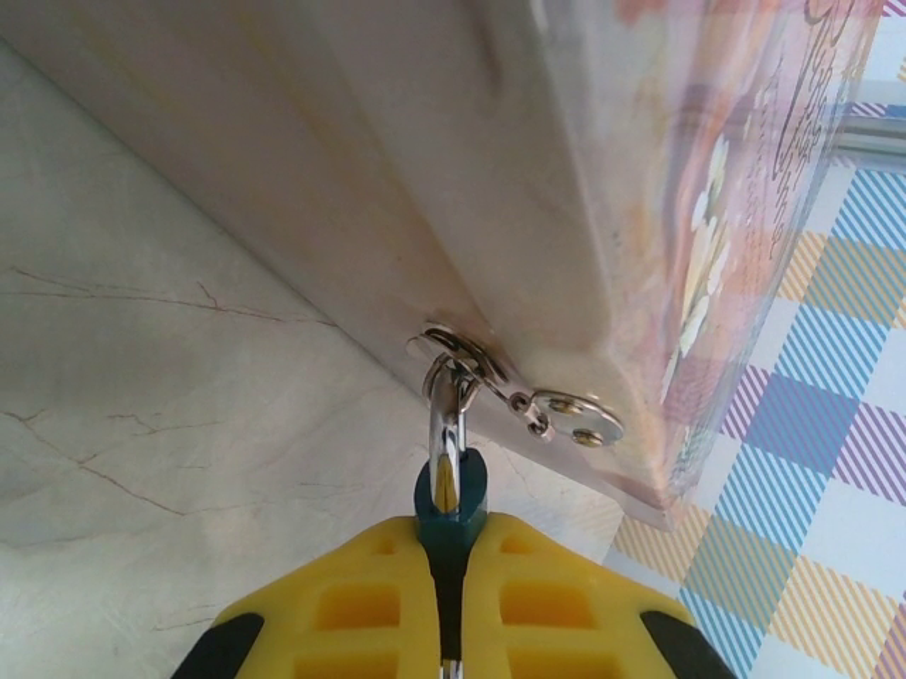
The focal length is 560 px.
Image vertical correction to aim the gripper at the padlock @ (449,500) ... Up
